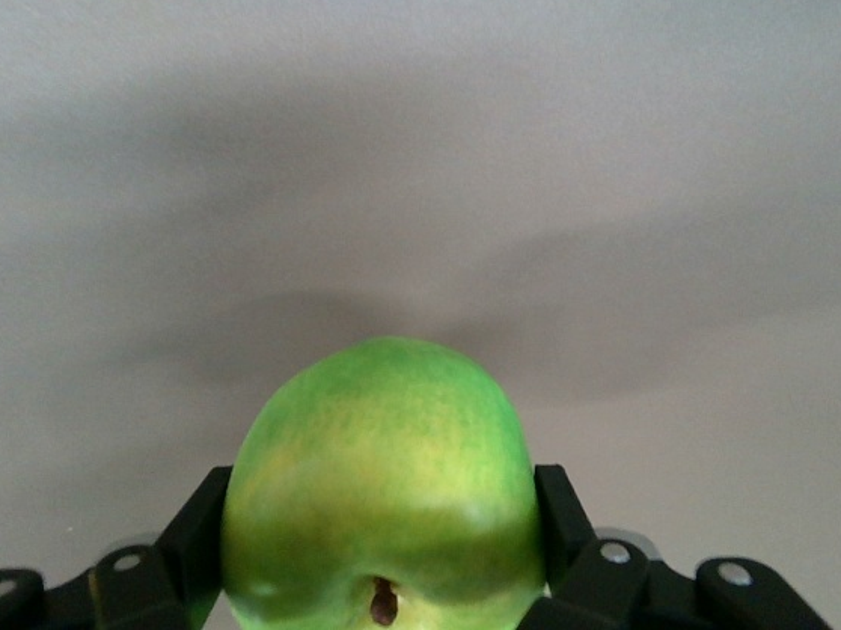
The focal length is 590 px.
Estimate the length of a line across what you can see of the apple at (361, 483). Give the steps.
Physical size ~ 7.0 cm
Endpoints: (229, 483), (532, 483)
Size in pixels = 532 - 229 = 303 px
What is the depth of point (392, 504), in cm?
11.9
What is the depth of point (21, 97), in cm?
19.1
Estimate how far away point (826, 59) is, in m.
0.197
